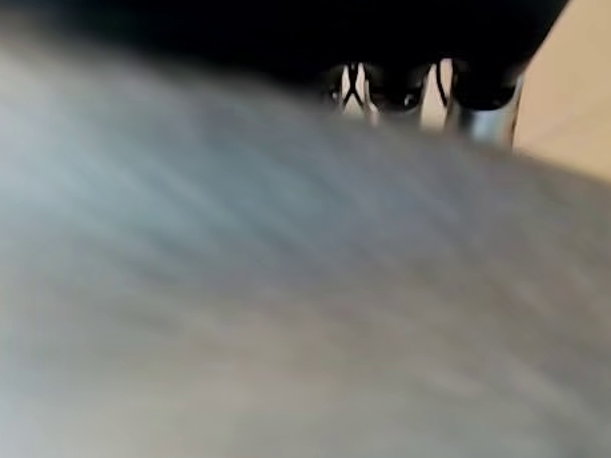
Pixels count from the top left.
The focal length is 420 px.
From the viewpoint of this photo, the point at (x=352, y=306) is 2.4 inches away.
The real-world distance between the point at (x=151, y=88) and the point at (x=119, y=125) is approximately 0.3 inches.
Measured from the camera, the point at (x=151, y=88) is 2.6 inches away.
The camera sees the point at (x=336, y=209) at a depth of 2.6 inches.
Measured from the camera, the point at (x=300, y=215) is 2.6 inches away.
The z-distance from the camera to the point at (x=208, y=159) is 2.6 inches.
